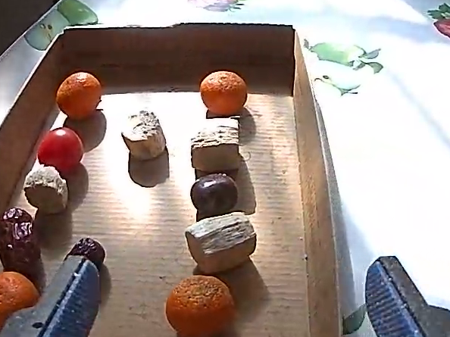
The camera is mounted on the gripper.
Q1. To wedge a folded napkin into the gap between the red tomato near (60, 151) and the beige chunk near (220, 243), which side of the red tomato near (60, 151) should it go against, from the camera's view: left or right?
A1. Right.

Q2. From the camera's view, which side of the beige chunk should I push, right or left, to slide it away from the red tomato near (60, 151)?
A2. Left.

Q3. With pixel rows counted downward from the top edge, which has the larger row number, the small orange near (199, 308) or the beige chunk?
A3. The small orange.

